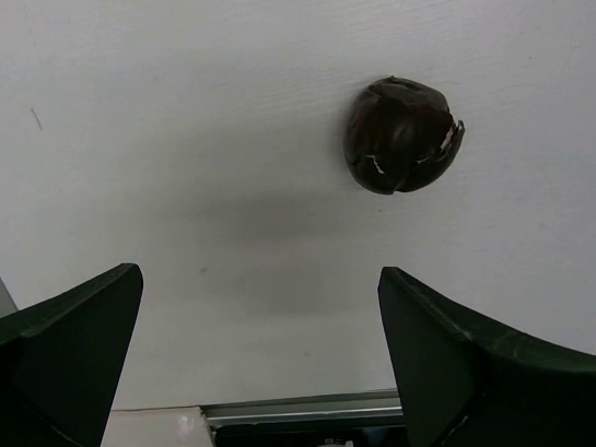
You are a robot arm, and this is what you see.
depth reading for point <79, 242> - 288 millimeters.
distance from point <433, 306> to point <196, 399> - 306 millimeters.
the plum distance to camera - 202 millimeters.
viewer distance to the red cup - Not in view.
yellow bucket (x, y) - Not in the image.
